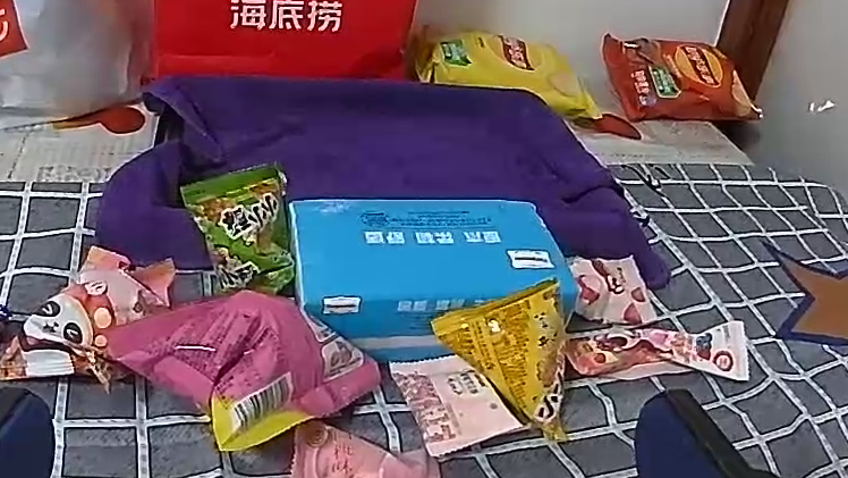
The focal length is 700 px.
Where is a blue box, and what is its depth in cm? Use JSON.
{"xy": [373, 265], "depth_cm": 36.8}
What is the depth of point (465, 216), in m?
0.409
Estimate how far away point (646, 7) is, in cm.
76.6
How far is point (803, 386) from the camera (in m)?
0.379
